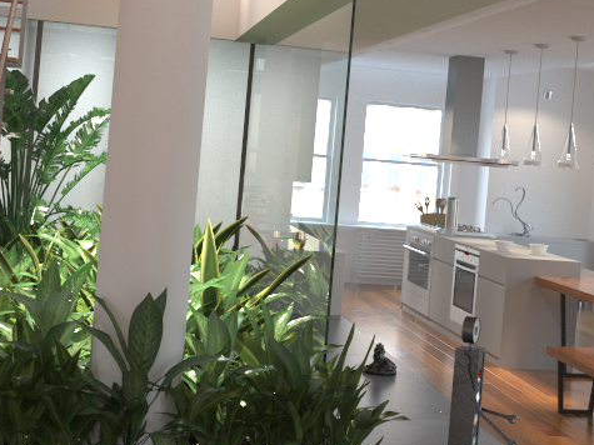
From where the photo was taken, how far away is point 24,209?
7.24m

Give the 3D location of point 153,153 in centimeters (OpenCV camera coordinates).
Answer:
(-50, -24, 388)

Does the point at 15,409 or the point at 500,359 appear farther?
the point at 500,359

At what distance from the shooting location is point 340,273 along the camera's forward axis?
7818mm

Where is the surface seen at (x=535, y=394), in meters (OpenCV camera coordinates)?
(1.60, 1.15, 7.43)

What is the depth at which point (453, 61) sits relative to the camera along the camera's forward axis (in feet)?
34.4

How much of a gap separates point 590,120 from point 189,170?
9730 millimetres

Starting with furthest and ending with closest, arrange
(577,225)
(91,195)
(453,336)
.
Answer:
(577,225)
(453,336)
(91,195)

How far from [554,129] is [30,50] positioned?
6.84m

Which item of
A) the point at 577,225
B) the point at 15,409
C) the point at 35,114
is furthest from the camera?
the point at 577,225

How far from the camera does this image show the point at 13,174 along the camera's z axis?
6956mm

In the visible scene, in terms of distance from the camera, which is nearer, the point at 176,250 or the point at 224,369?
the point at 176,250

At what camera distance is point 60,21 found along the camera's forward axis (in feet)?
26.1

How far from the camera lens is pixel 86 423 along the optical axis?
384 centimetres

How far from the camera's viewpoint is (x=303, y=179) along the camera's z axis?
5660mm

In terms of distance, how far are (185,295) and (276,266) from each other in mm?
2298

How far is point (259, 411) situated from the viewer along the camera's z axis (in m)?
4.02

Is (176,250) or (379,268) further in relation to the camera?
(379,268)

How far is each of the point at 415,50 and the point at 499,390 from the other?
3931mm

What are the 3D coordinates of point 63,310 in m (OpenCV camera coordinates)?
(-0.83, 0.31, 4.05)

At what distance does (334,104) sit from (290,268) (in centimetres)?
76

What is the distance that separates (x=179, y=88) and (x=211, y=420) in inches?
46.4

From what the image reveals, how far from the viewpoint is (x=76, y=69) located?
8.07 meters
